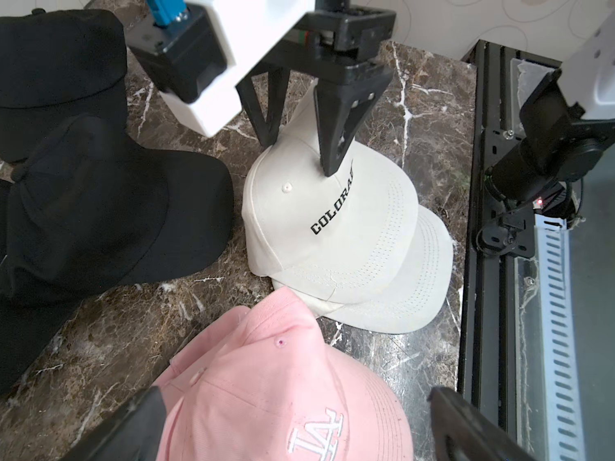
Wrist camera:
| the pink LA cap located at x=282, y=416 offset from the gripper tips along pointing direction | 46 millimeters |
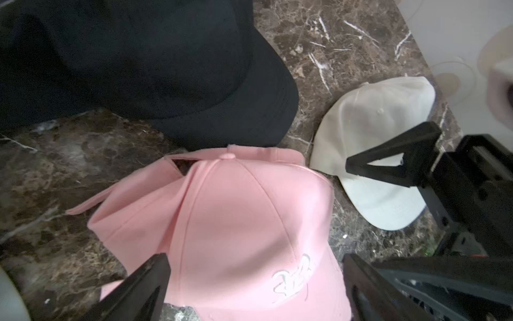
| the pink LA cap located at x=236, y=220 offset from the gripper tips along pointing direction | 24 millimeters |
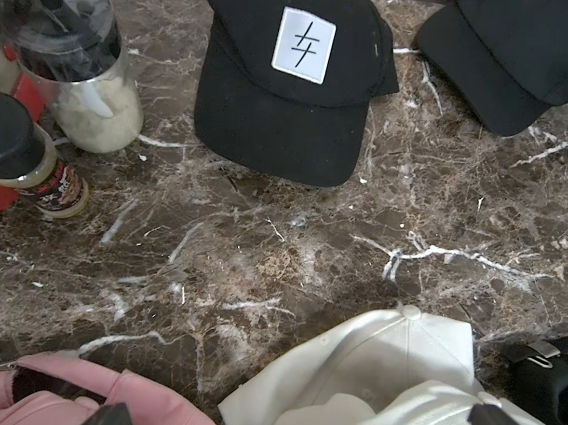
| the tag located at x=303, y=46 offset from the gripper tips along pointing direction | 280 millimeters |
